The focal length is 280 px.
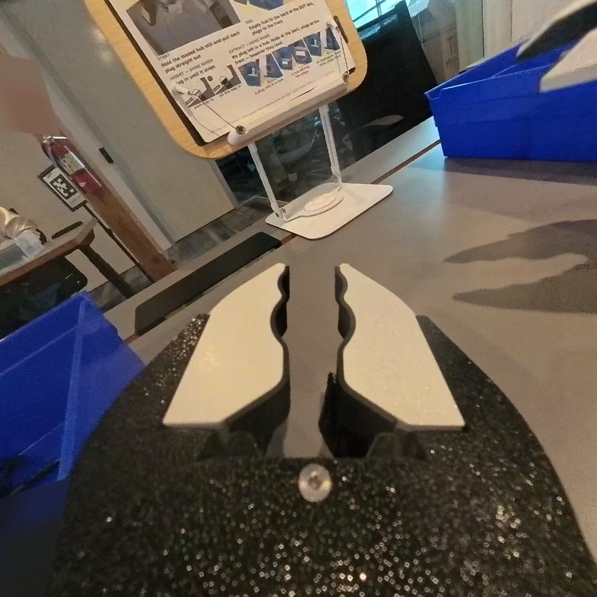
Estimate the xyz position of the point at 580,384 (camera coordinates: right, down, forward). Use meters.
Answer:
(0.153, 0.046, 0.146)

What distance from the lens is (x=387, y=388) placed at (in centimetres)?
7.1

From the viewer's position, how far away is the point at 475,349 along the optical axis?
185mm

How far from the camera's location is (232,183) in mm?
3795

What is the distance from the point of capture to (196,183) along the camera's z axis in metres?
3.508

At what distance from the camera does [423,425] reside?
2.47 inches

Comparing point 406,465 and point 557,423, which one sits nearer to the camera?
point 406,465

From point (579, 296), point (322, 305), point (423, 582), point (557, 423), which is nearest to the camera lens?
point (423, 582)

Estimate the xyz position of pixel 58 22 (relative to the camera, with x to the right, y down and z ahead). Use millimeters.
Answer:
(-2140, -2487, 2532)

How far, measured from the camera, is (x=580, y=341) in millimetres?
161

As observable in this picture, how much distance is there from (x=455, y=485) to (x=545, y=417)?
140 mm

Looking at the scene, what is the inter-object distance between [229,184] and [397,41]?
305.9 cm

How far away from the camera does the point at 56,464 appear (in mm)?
271

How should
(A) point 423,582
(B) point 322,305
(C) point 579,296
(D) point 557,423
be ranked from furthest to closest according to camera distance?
1. (B) point 322,305
2. (C) point 579,296
3. (D) point 557,423
4. (A) point 423,582

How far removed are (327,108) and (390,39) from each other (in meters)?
1.031

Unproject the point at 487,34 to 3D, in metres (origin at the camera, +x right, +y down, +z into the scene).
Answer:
(2.142, -2.981, 2.925)

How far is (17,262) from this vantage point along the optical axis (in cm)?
140.0

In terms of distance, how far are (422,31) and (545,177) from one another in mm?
4209

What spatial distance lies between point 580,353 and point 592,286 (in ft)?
0.201

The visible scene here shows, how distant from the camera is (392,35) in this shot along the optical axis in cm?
107.7

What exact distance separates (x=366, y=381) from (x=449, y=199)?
0.360 m

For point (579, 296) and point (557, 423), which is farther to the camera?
point (579, 296)

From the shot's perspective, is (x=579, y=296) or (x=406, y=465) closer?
(x=406, y=465)
